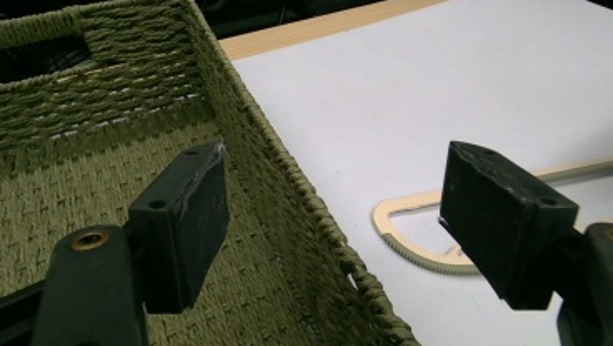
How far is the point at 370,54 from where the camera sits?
0.465 m

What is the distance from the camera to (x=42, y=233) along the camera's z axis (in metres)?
0.279

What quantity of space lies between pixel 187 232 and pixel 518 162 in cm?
33.7

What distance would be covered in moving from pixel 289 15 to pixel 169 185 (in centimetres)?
123.7

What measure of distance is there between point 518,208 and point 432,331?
0.609 ft

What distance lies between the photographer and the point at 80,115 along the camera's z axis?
0.346 m

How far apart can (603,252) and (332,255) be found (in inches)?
3.74

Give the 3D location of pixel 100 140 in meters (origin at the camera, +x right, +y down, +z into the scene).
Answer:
(-0.198, -0.031, 0.351)

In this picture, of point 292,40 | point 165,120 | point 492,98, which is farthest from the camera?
point 292,40

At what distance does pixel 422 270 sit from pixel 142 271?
0.224 meters

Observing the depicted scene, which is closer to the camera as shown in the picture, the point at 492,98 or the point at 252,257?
the point at 252,257

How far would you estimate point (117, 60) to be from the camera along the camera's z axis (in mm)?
329

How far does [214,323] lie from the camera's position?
22.9 centimetres

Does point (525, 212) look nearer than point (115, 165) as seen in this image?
Yes

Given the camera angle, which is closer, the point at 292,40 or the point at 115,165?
the point at 115,165

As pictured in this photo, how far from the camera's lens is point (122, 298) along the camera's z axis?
2.25 inches

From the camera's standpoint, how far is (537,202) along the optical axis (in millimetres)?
72

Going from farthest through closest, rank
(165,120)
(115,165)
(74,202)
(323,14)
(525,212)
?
(323,14) → (165,120) → (115,165) → (74,202) → (525,212)

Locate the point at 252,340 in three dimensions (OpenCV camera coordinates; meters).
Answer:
(-0.033, 0.102, 0.223)

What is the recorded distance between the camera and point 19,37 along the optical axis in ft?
0.935

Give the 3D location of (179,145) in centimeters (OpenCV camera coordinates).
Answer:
(-12.1, -2.6, 34.5)

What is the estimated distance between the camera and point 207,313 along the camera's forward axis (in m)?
0.234

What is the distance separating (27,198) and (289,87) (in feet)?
0.883
